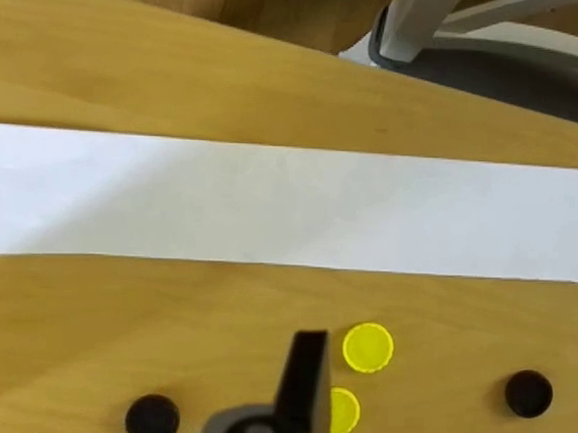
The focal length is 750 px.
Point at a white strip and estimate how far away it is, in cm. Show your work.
Pixel: (348, 208)
Edge pixels: (340, 268), (349, 152)
Apparent size = √((349 - 340)² + (268 - 152)²) = 116 px
Physical size ≈ 7.3 cm
Depth = focal length · physical size / apparent size = 750 · 7.3 / 116 = 47.2 cm
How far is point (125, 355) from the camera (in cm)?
45.6
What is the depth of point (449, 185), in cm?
47.8
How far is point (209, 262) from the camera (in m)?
0.46
